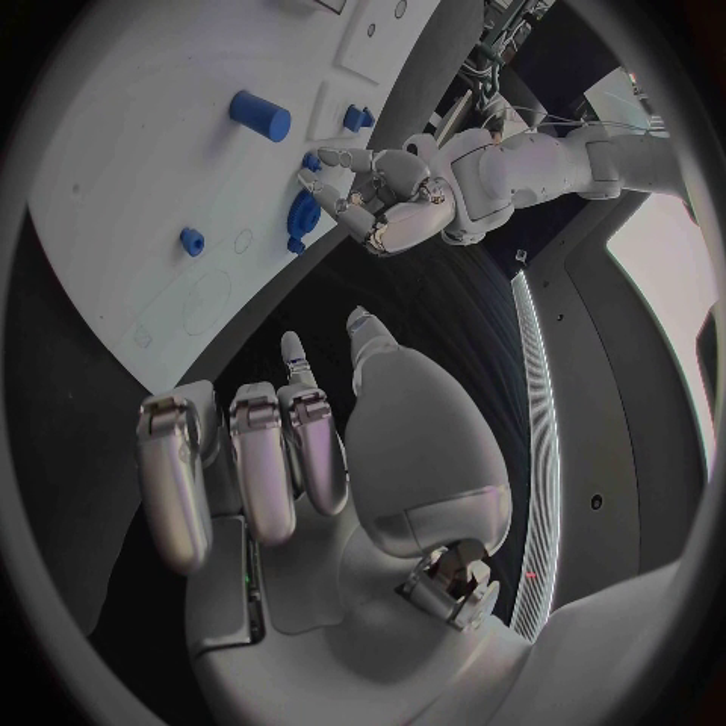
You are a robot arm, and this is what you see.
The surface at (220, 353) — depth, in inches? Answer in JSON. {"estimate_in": 9.7}
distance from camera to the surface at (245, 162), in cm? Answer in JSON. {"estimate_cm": 11.3}
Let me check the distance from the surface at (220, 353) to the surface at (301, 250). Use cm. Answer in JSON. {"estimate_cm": 16.4}
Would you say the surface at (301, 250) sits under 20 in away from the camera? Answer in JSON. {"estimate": true}
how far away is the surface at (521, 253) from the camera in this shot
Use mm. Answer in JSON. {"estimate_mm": 2178}
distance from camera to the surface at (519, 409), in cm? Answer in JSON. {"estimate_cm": 128.5}
